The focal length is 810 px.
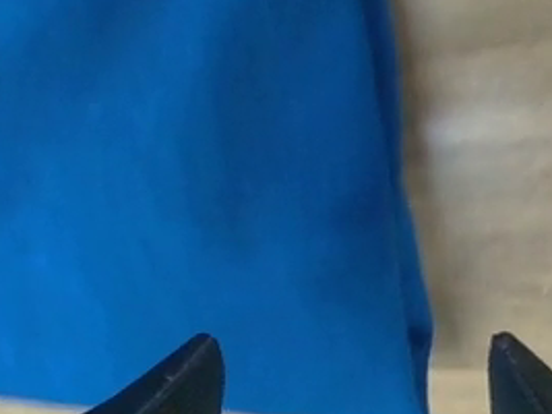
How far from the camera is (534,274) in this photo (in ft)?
0.589

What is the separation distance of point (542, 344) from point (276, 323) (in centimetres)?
6.5

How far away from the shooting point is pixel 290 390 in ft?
0.668

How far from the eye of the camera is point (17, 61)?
6.81 inches

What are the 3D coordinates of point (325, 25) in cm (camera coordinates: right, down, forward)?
(0.9, -3.3, 15.0)

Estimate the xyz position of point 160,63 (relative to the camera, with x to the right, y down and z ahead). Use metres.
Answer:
(-0.022, -0.028, 0.163)

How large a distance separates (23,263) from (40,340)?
0.024 meters

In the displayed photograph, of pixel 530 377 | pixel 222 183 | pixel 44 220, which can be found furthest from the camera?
pixel 44 220

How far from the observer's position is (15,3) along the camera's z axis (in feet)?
0.542

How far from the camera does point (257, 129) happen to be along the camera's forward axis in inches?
6.49

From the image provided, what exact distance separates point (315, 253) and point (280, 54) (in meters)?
0.046

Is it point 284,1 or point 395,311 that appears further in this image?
point 395,311

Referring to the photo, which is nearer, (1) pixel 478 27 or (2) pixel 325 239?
(1) pixel 478 27

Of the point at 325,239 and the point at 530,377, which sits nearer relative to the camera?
the point at 530,377

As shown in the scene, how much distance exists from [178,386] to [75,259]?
0.301ft

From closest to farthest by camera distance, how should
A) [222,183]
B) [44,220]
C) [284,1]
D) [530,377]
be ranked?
[530,377] → [284,1] → [222,183] → [44,220]

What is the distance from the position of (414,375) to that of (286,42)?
3.28 inches

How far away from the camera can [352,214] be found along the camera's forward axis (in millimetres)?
170

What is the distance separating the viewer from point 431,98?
16.5 cm

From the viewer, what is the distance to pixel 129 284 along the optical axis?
7.94 inches

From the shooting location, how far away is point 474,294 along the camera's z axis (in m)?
0.189

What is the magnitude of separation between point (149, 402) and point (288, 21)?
0.075 metres

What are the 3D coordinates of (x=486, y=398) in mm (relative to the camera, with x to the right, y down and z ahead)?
(55, 50, 207)
